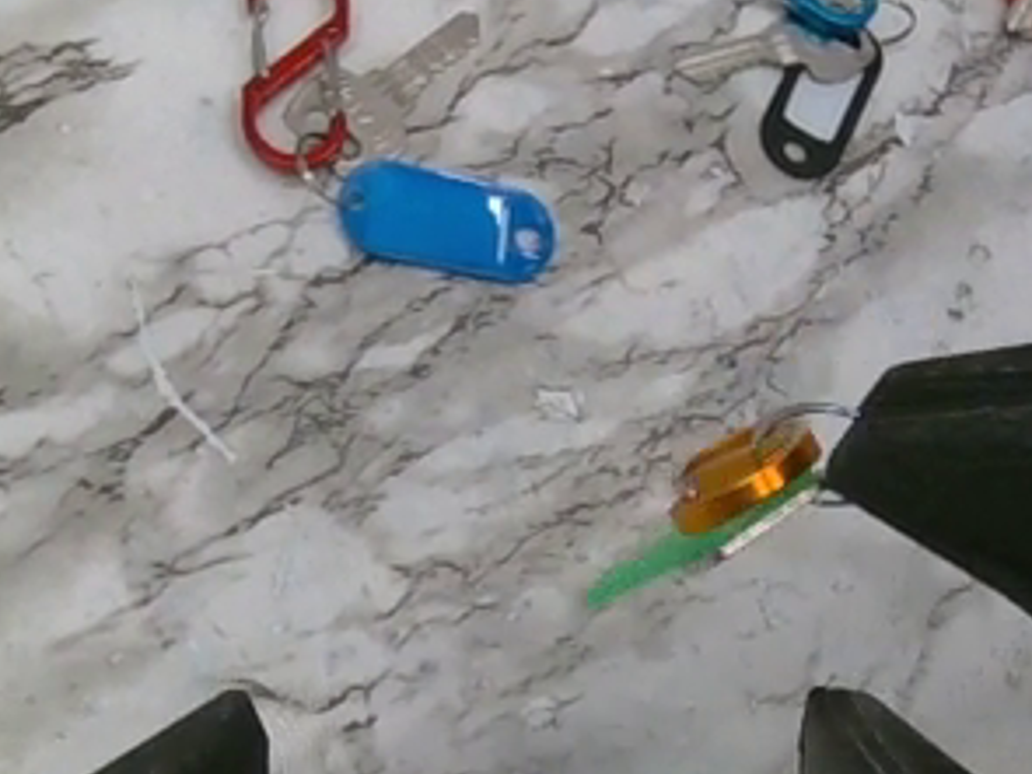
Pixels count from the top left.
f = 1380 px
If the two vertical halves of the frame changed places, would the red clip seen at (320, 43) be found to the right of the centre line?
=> Yes.
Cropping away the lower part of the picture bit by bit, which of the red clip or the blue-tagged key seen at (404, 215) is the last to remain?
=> The red clip.
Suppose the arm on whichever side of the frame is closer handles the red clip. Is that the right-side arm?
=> No.
